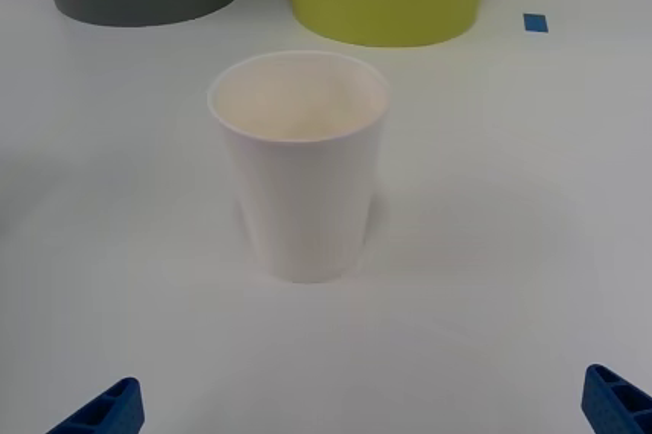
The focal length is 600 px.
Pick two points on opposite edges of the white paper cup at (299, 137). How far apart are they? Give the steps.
Actual size ≈ 9.9 cm
Edges: (299, 52), (299, 280)
Apparent size = 280 - 52 = 228 px
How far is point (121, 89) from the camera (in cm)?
39.6
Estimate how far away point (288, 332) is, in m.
0.246
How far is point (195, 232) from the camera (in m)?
0.290
